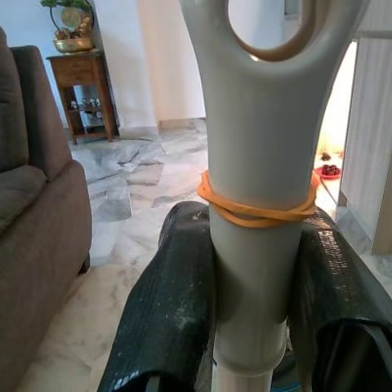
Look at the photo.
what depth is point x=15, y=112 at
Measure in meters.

About 0.973 m from the camera.

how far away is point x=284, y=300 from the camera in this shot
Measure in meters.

Approximately 0.080 m.

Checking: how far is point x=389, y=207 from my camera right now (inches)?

The camera is 45.5 in from point x=389, y=207.

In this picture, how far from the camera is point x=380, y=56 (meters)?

Maybe 1.111 m.

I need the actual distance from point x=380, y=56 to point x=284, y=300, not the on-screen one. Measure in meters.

They're about 1.310 m apart.

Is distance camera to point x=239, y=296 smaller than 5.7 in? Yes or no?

yes

